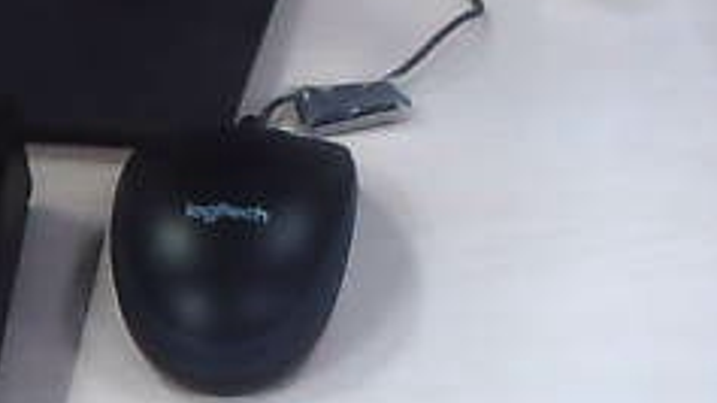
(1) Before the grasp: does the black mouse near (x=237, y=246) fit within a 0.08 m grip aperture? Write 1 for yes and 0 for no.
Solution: 1
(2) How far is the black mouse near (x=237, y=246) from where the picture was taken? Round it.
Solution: 33 cm
